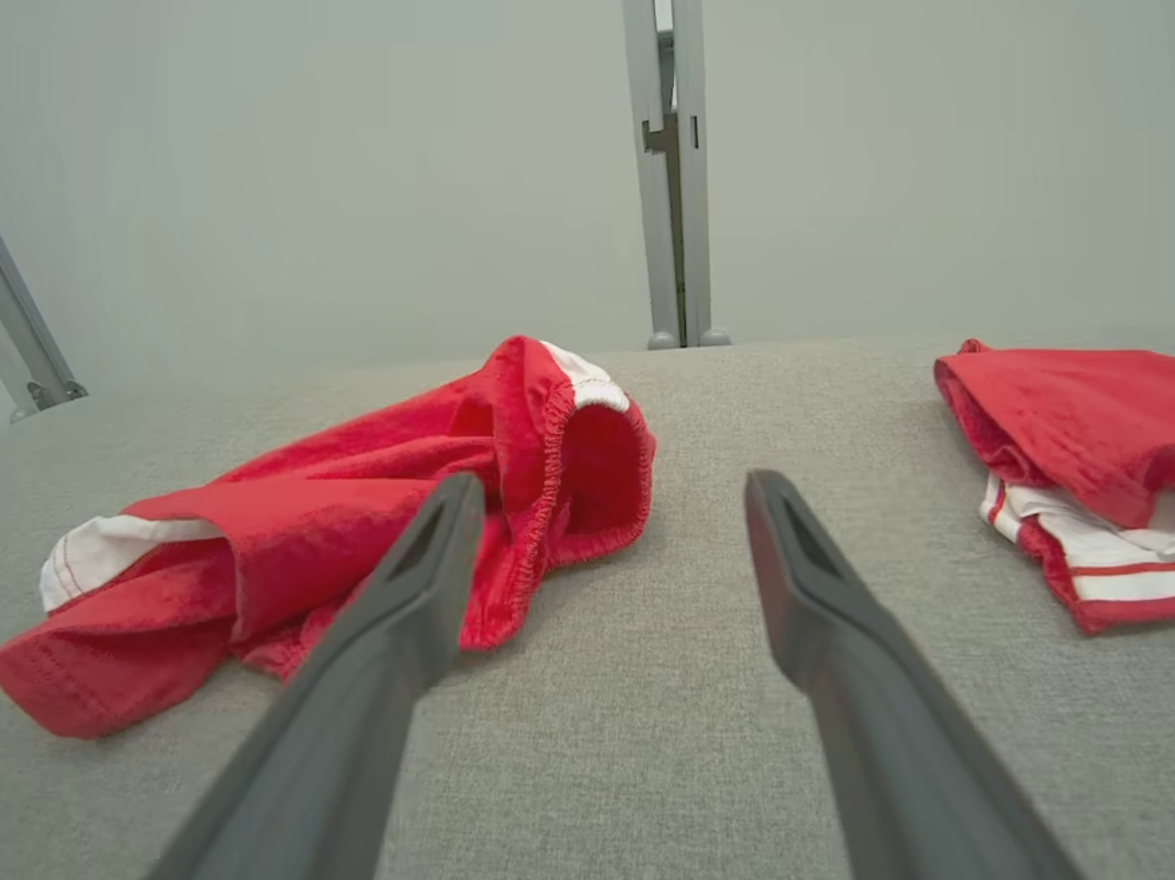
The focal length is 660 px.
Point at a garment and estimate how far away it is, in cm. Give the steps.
Location: (209, 576)
Opposite edges: (15, 701), (648, 430)
Size in pixels = sqrt((648 - 15)^2 + (701 - 430)^2) = 689 px
Real size: about 25.8 cm
Distance from the camera = focal length * real size / size in pixels = 660 * 25.8 / 689 = 24.7 cm
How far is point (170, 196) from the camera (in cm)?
91.2
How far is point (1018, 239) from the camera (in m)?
0.771
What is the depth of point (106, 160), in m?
0.897
